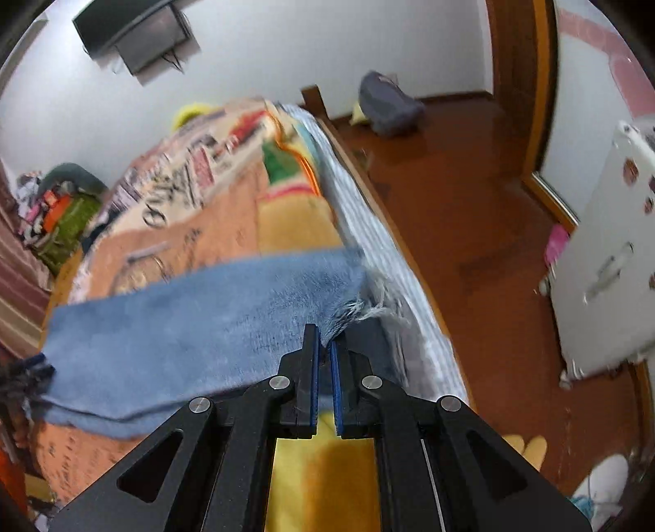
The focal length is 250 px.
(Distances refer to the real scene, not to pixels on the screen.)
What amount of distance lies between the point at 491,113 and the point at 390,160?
1043mm

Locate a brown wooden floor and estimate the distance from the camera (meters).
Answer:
(472,213), 0.911 meters

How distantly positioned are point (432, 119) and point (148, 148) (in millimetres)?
1882

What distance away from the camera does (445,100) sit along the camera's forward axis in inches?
57.71

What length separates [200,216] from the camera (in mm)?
408

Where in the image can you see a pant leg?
(197,324)

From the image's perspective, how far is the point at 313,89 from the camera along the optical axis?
2.536ft

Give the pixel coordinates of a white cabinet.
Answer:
(607, 266)

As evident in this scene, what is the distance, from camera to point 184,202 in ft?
1.49

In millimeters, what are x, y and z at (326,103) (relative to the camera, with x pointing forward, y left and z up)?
(1401, 2, 1047)

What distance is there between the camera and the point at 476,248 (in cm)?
82.8

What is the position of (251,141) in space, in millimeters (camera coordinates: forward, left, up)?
(468, 156, 261)

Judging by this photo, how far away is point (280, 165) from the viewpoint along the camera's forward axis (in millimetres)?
371

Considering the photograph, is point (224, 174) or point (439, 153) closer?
point (224, 174)

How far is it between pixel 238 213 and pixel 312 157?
0.14 metres

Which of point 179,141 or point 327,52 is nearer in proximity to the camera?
point 179,141

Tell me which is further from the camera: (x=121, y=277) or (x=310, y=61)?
(x=310, y=61)

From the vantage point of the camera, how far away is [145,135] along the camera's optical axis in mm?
1163

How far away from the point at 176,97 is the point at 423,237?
61.18 inches

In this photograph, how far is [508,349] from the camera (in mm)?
611
